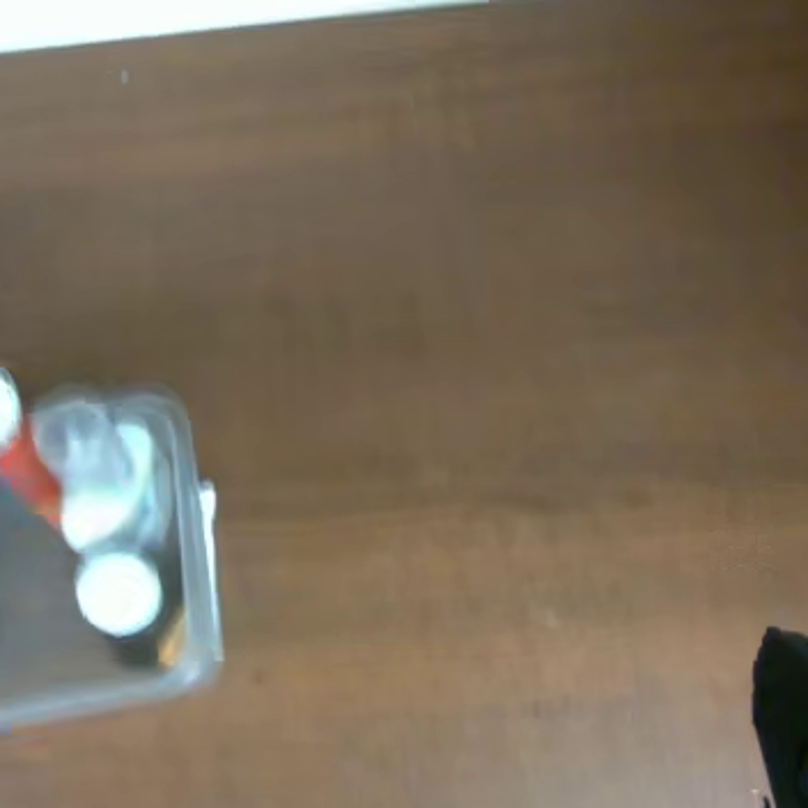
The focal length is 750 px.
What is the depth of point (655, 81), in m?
0.55
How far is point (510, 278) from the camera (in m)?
0.48
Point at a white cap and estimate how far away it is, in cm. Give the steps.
Pixel: (120, 588)
Endpoints: (76, 594), (161, 594)
Size in pixels = 161 - 76 = 85 px
Real size ≈ 3.2 cm
Depth = focal length × real size / size in pixels = 750 × 3.2 / 85 = 28.2 cm
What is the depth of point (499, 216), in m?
0.50
